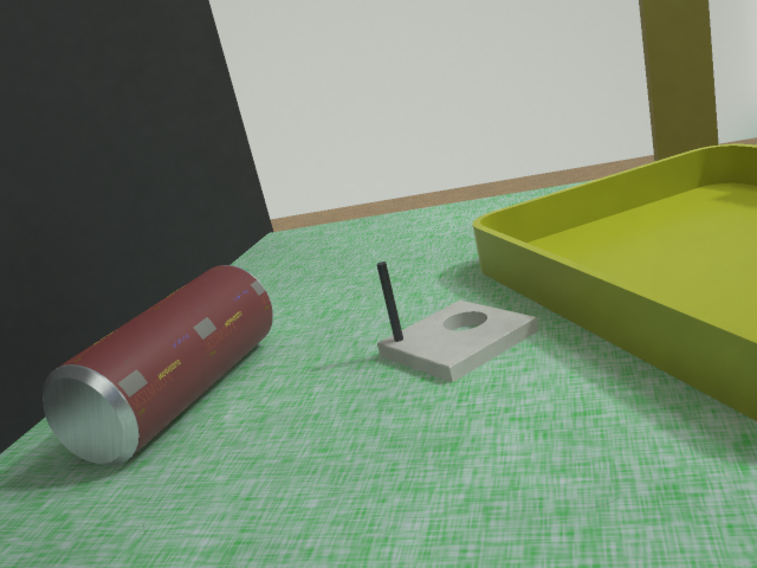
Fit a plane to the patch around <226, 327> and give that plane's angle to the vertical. ~13 degrees.
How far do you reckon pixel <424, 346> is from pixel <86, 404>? ~16.1 cm.
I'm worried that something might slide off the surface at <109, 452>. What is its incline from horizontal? ~90 degrees.
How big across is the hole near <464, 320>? ~2.4 cm.
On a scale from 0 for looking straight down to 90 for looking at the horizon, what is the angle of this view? ~72 degrees.
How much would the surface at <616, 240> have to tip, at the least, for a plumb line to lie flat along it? ~90 degrees.
